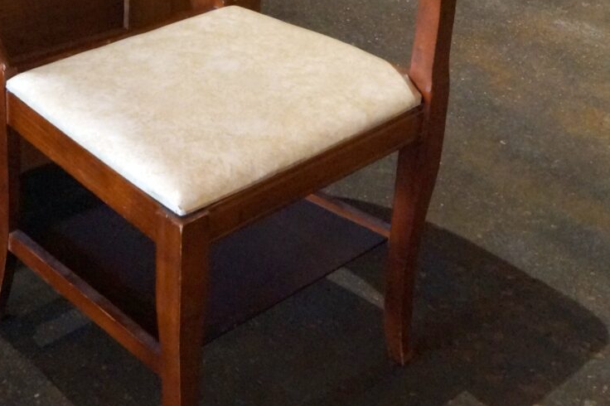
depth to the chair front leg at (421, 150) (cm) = 232.3
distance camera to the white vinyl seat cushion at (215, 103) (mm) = 2152
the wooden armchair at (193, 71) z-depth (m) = 2.231
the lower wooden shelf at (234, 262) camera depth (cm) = 241.8
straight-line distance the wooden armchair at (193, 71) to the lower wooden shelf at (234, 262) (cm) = 34.1
